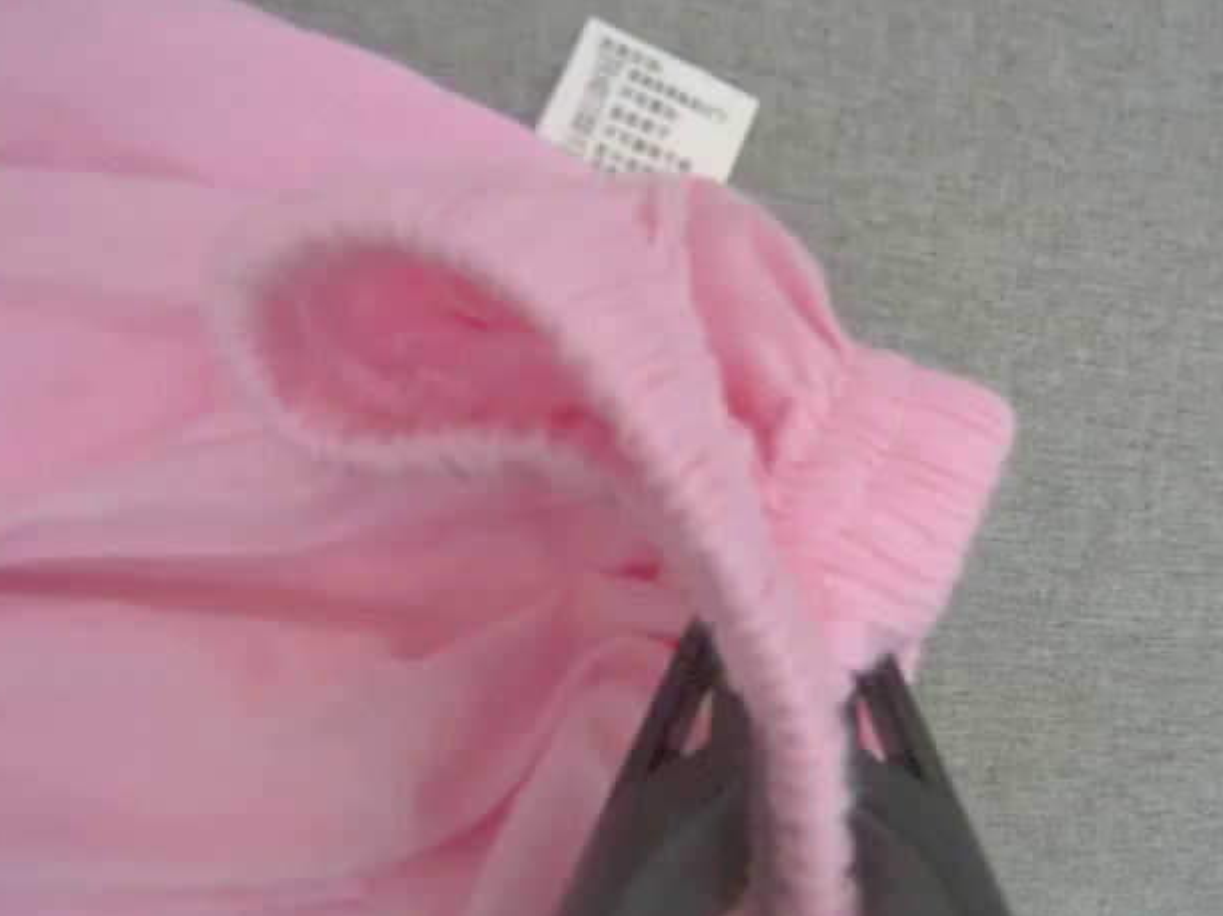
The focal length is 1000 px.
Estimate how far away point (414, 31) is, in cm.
13.3
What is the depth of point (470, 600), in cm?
13.4
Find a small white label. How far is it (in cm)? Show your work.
Pixel: (648, 105)
Endpoints: (560, 74), (734, 161)
Apparent span = √((734 - 560)² + (161 - 74)²) = 195 px
Real span ≈ 2.7 cm
Distance = focal length × real span / apparent span = 1000 × 2.7 / 195 = 13.8 cm
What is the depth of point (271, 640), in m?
0.129
